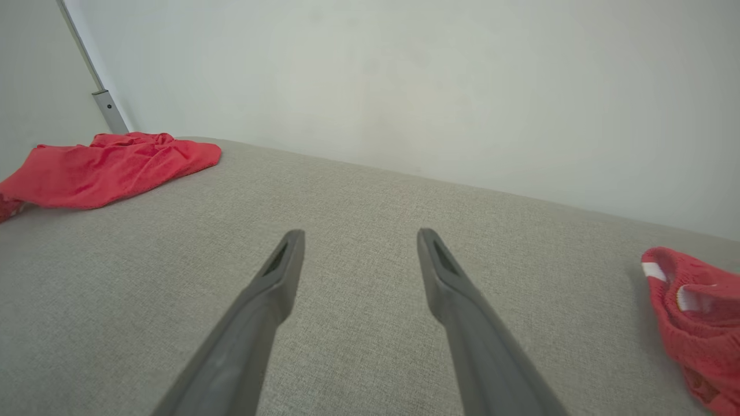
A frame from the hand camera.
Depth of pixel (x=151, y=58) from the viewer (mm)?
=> Seen from the camera, pixel (x=151, y=58) lies at a depth of 690 mm.
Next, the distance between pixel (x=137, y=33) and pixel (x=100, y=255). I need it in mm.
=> Pixel (x=137, y=33) and pixel (x=100, y=255) are 688 mm apart.
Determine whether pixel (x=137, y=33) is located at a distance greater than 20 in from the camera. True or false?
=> True.
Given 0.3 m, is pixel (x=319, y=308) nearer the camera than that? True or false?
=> True.
